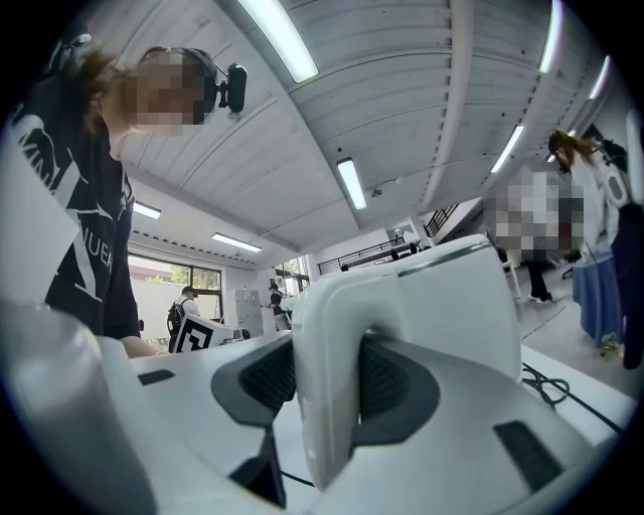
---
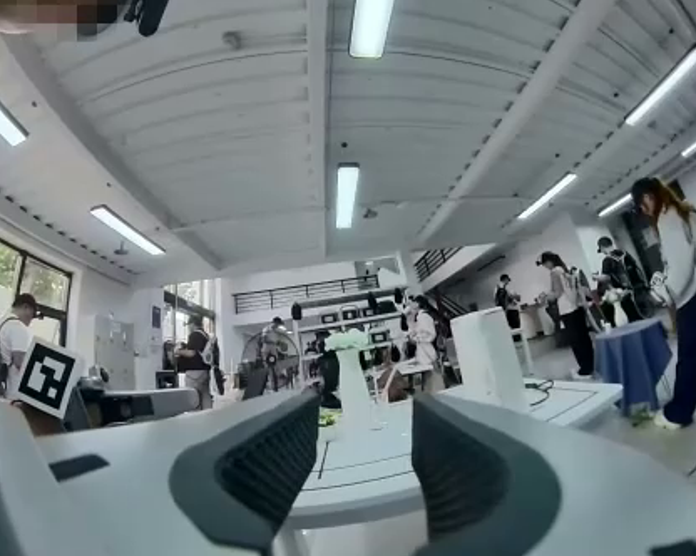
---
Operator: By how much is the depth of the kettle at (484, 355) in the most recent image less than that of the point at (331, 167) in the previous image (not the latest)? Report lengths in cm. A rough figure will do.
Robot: 155 centimeters.
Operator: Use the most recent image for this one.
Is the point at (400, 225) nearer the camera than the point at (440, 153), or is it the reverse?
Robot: The point at (440, 153).
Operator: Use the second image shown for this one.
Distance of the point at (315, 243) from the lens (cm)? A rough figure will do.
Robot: 424 centimeters.
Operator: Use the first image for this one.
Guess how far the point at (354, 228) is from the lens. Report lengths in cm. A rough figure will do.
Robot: 388 centimeters.
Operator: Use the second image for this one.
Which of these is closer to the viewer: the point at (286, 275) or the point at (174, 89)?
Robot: The point at (174, 89).
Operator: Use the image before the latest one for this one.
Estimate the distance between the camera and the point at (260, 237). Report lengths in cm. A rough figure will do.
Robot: 330 centimeters.
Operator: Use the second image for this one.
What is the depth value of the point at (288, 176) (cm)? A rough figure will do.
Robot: 255 centimeters.
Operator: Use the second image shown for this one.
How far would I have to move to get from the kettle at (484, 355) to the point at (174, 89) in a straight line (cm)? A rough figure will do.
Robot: 231 centimeters.
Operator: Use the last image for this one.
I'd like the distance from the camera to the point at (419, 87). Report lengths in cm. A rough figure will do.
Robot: 171 centimeters.
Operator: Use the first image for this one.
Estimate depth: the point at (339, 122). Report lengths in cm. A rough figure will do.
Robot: 140 centimeters.
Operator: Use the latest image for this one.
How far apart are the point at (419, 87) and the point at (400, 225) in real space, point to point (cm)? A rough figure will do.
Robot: 249 centimeters.
